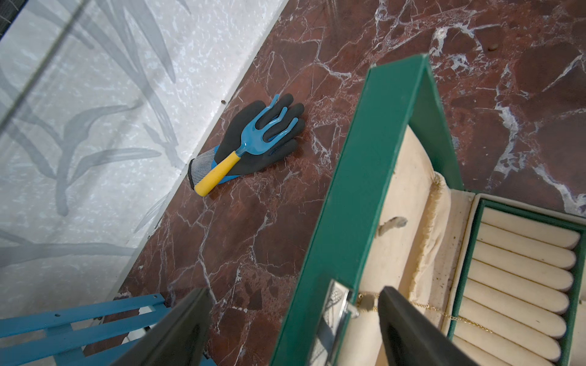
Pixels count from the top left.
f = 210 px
- Is the glove leftwards compared to the claw? (Y/N)
- Y
- how far do the fingers have to go forward to get to the glove
- 273 mm
